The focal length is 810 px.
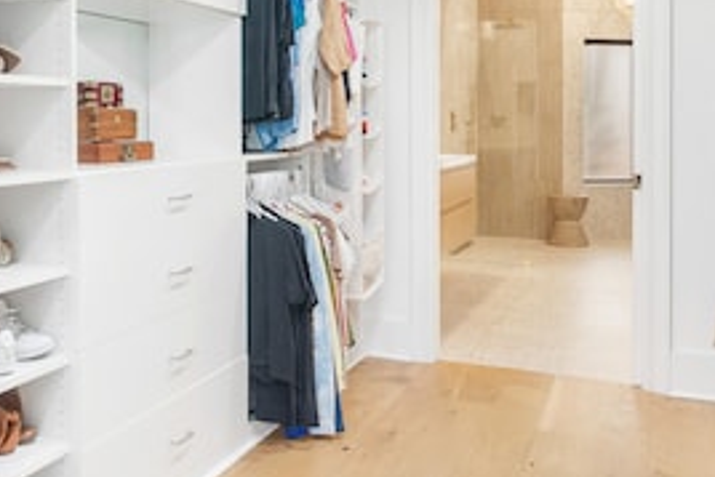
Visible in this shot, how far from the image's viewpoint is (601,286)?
5.99m

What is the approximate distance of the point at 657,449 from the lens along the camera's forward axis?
325 centimetres

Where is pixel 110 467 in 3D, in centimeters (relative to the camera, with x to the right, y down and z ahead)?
(-69, 63, 228)

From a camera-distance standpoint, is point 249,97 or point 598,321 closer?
point 249,97

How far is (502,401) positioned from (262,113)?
1.65 meters

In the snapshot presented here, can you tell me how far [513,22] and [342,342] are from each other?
5.35 meters

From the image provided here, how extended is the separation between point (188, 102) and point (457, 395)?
5.89 feet

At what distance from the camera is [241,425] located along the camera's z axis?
3017 millimetres

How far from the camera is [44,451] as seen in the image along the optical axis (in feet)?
6.85

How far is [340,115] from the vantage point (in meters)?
3.31

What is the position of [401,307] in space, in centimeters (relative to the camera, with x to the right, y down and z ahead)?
(20, 33, 426)

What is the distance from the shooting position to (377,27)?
4.02m

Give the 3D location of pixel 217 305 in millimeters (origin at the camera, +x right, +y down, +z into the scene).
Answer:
(-485, 220, 2776)

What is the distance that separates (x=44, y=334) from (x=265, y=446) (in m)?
1.24

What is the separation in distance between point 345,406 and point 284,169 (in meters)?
1.06

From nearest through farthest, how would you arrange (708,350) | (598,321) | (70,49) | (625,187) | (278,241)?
(70,49)
(278,241)
(708,350)
(598,321)
(625,187)

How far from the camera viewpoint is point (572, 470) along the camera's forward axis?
302cm

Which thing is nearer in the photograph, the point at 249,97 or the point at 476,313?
the point at 249,97

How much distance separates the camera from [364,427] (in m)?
3.34

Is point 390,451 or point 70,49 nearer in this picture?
point 70,49

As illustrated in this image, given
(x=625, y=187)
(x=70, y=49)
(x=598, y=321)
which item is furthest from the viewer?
(x=625, y=187)

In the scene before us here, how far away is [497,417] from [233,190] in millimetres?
1478

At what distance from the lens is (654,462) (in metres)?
3.13
